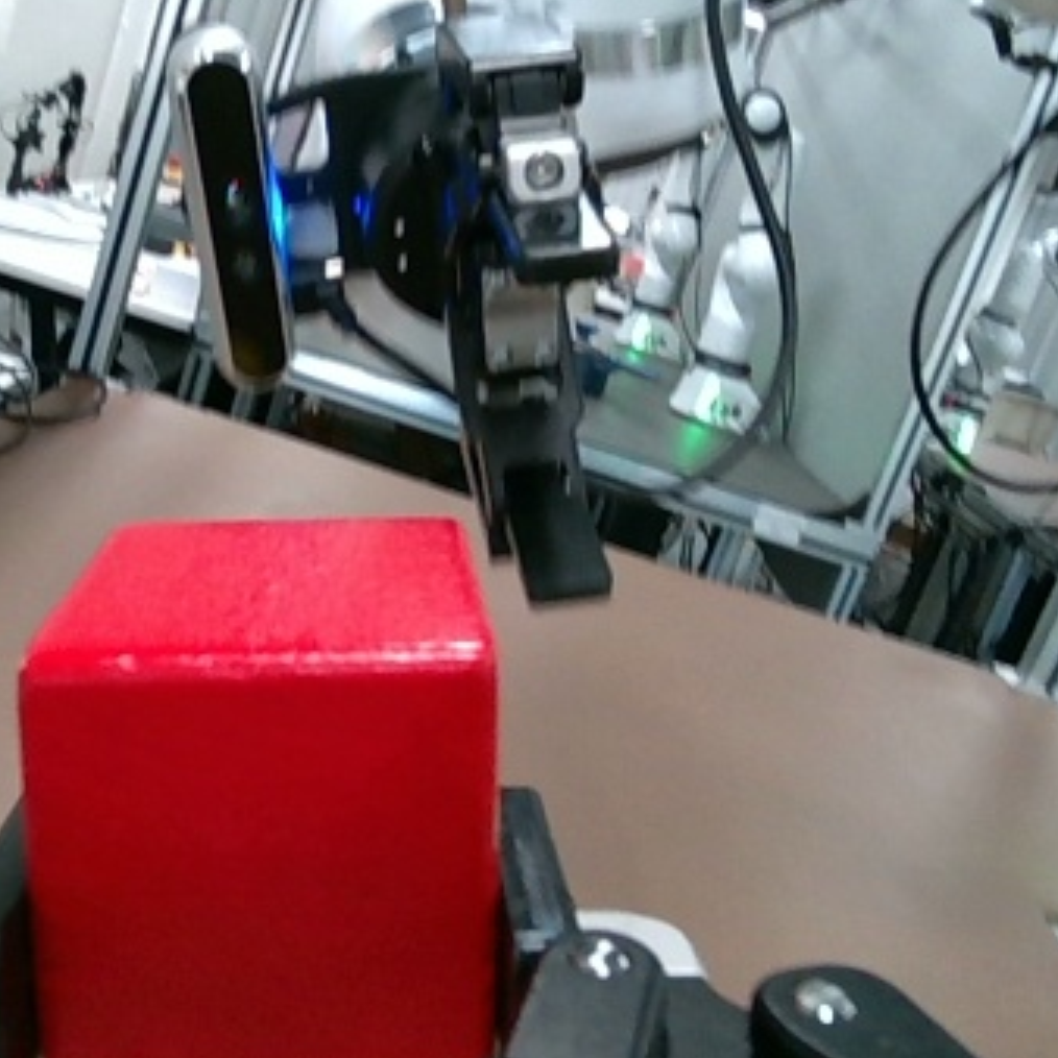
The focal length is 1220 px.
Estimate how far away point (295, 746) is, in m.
0.113
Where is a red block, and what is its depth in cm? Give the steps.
Pixel: (258, 699)
Endpoints: (27, 802), (497, 795)
Apparent size = √((497 - 27)² + (802 - 795)²) = 470 px
Real size ≈ 4.5 cm
Depth = focal length × real size / apparent size = 1220 × 4.5 / 470 = 11.7 cm
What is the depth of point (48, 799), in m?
0.114
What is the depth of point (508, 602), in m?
1.184
